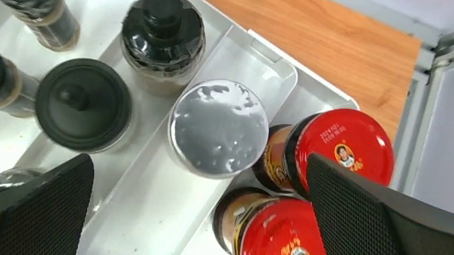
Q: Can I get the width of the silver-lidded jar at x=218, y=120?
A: 2.2 inches
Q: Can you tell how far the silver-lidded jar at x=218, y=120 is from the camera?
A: 7.9 inches
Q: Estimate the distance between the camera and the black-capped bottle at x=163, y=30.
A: 8.9 inches
